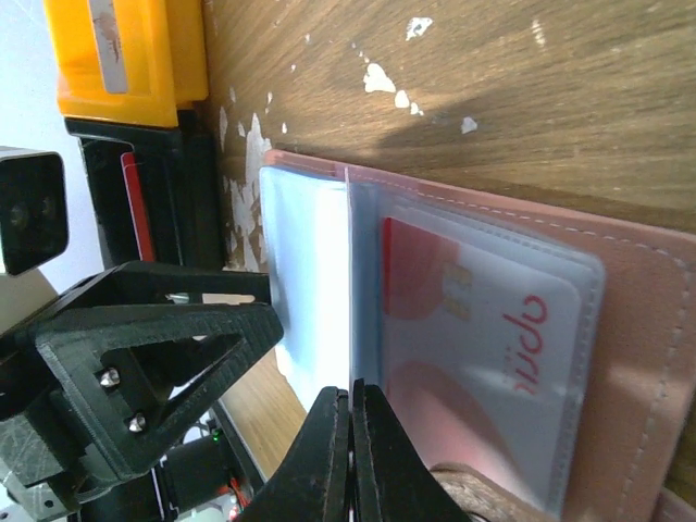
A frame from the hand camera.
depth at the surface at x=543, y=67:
70 mm
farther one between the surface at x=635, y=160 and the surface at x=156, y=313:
The surface at x=156, y=313
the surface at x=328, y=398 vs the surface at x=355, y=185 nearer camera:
The surface at x=328, y=398
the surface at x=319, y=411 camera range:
78 mm
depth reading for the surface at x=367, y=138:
120 mm
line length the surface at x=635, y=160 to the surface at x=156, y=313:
151 mm
